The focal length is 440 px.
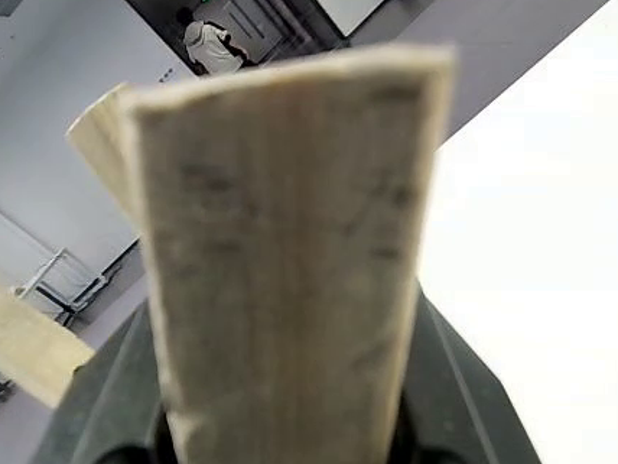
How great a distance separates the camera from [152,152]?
0.04 metres

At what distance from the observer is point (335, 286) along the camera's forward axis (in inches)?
1.93

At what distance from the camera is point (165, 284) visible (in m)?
0.05

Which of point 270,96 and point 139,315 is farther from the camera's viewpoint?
point 139,315

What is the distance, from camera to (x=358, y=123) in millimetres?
43

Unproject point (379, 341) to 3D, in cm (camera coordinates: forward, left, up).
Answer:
(5.1, -0.8, -1.3)

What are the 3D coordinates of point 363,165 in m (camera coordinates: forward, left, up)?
(0.045, -0.006, 0.007)

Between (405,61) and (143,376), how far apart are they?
0.05m

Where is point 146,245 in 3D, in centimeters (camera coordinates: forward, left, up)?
(4.7, 1.8, -0.1)

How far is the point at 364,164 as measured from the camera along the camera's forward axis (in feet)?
0.15

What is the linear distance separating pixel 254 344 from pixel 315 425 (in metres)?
0.01

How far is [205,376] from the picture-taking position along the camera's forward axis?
51mm

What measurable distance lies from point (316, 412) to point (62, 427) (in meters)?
0.03

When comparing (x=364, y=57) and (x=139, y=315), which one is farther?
(x=139, y=315)

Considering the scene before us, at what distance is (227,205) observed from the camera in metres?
0.05

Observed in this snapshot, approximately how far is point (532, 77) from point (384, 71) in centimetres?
45.3

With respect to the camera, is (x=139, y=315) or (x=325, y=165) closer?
(x=325, y=165)

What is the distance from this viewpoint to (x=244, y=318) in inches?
1.94

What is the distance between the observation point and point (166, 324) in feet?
0.16

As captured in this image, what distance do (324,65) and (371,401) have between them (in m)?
0.04
